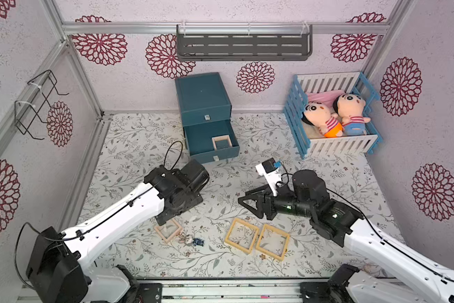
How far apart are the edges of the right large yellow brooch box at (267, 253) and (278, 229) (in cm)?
8.7
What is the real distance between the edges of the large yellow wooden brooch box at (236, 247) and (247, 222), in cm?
8.9
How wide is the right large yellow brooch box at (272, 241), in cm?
9.5
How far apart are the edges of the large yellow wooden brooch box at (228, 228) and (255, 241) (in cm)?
9.7
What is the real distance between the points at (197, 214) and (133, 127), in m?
0.511
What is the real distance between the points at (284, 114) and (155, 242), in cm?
78.8
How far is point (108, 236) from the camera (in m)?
0.458
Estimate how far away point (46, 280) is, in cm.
43.0
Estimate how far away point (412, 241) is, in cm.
86.8
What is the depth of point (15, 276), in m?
0.460
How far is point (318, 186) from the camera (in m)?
0.567
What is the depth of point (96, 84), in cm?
115.8
